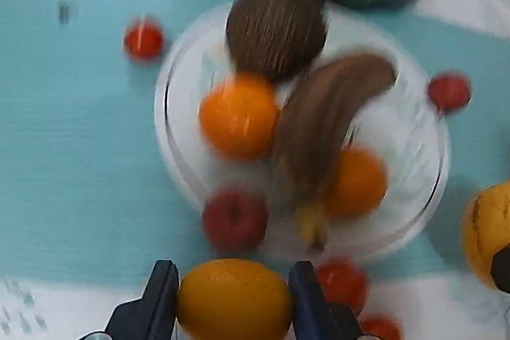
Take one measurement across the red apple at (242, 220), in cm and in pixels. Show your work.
Actual size ≈ 3.0 cm
Edges: (202, 220), (267, 220)
Apparent size = 267 - 202 = 65 px
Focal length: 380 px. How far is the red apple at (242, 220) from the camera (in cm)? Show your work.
Depth = focal length × actual size / apparent size = 380 × 3.0 / 65 = 17.5 cm
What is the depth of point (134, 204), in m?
0.196
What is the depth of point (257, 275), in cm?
10.6
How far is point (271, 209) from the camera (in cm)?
20.3
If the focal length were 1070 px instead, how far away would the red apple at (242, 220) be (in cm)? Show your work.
Depth = focal length × actual size / apparent size = 1070 × 3.0 / 65 = 49.4 cm
